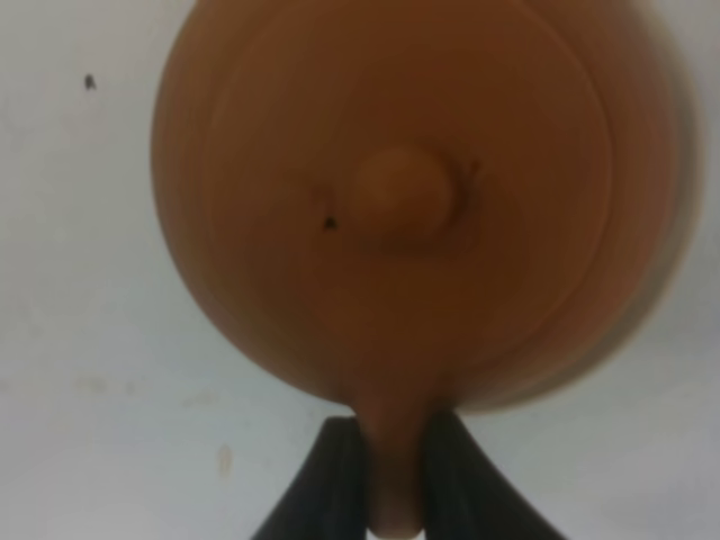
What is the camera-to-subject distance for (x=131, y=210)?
0.169 meters

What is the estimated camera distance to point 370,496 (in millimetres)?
107

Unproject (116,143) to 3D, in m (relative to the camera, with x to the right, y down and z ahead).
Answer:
(-0.059, -0.032, 0.166)

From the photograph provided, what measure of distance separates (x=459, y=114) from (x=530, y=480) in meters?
0.091

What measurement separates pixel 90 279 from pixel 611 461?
5.38 inches

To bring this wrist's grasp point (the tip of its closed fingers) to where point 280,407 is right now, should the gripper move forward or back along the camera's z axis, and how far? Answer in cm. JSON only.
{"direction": "forward", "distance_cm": 5.4}

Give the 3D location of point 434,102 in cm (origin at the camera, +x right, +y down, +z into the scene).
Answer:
(1.6, -3.6, 14.3)

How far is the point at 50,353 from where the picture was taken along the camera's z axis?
177mm

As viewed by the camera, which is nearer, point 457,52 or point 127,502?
point 457,52

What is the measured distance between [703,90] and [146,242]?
5.23 inches

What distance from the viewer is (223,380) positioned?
6.84 inches

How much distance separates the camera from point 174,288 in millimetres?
171

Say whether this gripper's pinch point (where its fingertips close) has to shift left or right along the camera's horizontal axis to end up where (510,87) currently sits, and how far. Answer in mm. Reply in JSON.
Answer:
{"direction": "right", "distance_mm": 27}

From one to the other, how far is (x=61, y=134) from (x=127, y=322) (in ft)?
0.161

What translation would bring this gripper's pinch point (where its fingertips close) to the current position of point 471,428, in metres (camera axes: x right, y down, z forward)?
(0.024, 0.007, 0.048)

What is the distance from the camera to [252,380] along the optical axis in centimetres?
17.3

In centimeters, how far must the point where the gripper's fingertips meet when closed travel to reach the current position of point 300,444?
6.0

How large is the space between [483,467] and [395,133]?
0.076 metres

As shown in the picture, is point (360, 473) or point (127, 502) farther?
point (127, 502)

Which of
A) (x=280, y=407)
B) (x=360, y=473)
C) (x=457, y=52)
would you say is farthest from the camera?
(x=280, y=407)

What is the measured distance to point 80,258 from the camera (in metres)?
0.172

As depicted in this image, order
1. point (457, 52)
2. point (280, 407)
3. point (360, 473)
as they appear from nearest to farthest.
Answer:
point (360, 473) → point (457, 52) → point (280, 407)

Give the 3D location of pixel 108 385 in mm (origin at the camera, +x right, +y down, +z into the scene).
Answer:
(-65, 29, 177)

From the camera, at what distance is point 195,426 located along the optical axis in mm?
177

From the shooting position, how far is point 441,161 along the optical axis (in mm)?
144
